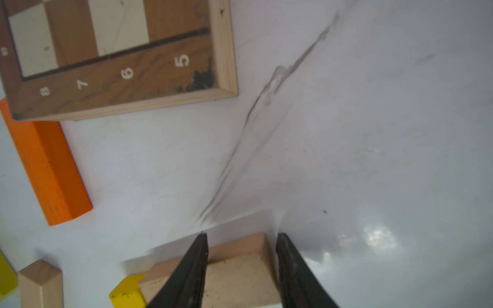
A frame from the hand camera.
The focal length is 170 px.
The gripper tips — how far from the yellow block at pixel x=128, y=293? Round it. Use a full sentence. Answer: Distance from the claw tips to the yellow block at pixel x=128, y=293 is estimated at 8 cm.
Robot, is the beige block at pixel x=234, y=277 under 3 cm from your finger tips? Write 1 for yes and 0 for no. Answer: 1
